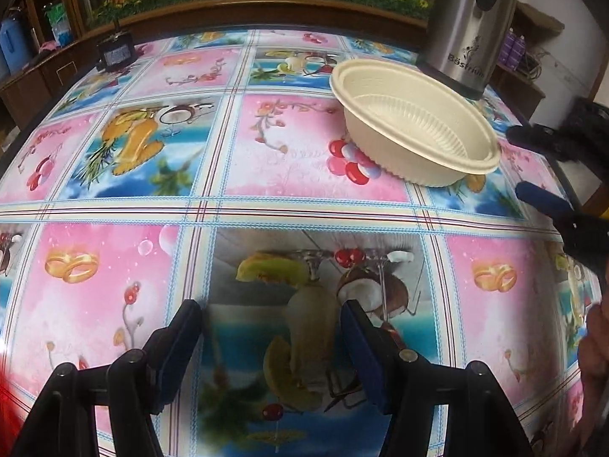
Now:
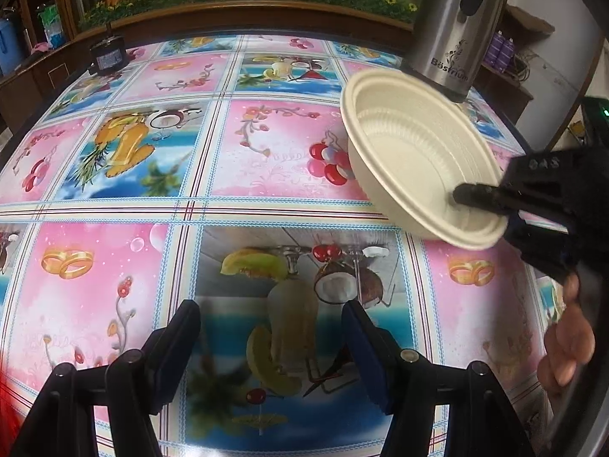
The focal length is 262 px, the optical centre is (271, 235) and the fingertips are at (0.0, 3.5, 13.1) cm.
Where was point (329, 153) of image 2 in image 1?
[350, 150]
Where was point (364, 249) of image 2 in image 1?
[388, 253]
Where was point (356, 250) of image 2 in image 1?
[380, 254]
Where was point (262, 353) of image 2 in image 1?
[280, 366]
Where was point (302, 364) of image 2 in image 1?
[323, 378]
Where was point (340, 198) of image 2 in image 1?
[362, 198]
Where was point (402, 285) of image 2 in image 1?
[428, 292]
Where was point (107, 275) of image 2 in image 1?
[113, 280]
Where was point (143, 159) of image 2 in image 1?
[152, 155]
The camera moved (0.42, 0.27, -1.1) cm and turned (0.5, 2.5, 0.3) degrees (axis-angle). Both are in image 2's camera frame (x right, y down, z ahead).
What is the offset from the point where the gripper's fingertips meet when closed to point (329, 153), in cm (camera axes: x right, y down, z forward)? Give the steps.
Match in image 1: (350, 150)
Lens distortion: small
Corrected for the turn = (350, 150) rotated by (-0.5, -2.5, -0.3) degrees = (337, 153)
Disparity in x = 337 − 329 = 8 px, too small to triangulate
Depth ≈ 19.1 cm
Right of the camera ≈ 4.5 cm
Down from the camera ≈ -6.3 cm
Offset = (right, down, depth) − fingertips = (4.5, -6.3, 19.1) − (0.0, 3.5, 13.1) = (4.5, -9.8, 6.0) cm
Between the fingers? no
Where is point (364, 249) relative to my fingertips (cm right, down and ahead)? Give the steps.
Match in image 1: (388, 253)
Lens distortion: too large to triangulate
Depth ≈ 14.9 cm
Right of the camera ≈ 5.6 cm
Down from the camera ≈ 0.8 cm
Offset = (right, down, depth) − fingertips = (5.6, 0.8, 14.9) − (0.0, 3.5, 13.1) = (5.6, -2.7, 1.8) cm
Between the fingers? no
